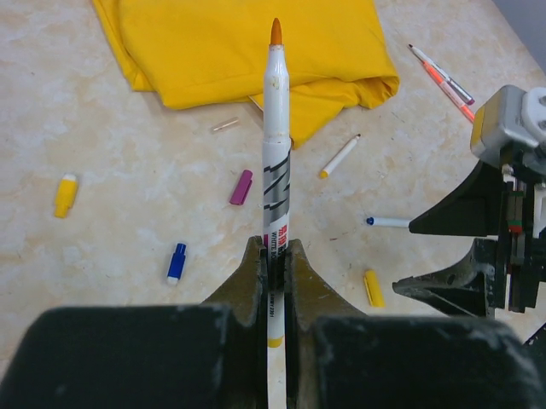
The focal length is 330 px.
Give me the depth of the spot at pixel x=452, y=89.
51.0 centimetres
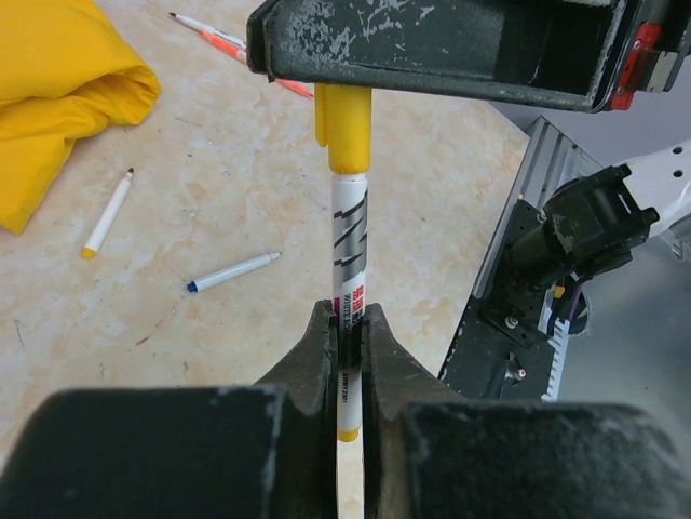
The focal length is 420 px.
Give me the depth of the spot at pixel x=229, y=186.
38.7 centimetres
